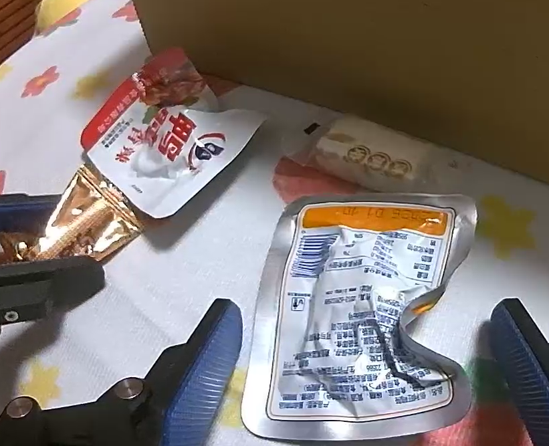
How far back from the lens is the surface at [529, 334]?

3.3 in.

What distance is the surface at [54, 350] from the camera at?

5.2 in.

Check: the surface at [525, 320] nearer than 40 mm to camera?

No.

